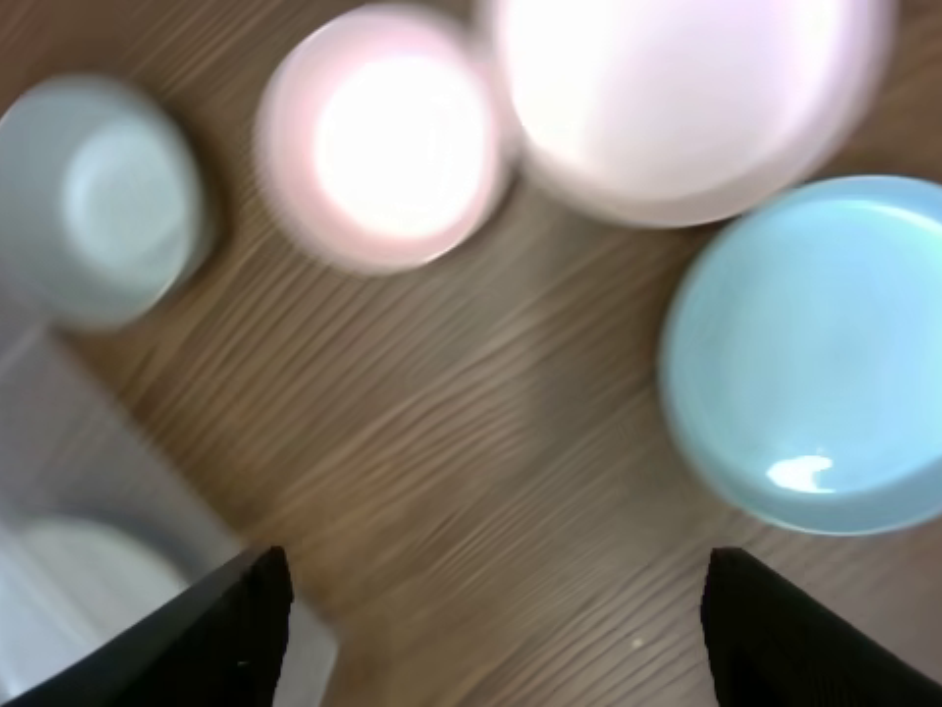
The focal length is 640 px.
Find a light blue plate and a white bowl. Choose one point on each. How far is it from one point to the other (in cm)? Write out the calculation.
Light blue plate: pixel (858, 360), depth ~ 33.9 cm
White bowl: pixel (87, 189), depth ~ 37.1 cm
Difference across the image ~ 44.5 cm
Depth difference = 37.1 - 33.9 = 3.2 cm
Straight-line distance = sqrt(difference across the image**2 + depth difference**2) = sqrt(44.5**2 + 3.2**2) = 44.6 cm
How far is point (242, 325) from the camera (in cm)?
37.6
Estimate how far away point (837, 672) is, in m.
0.059
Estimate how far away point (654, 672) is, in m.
0.384
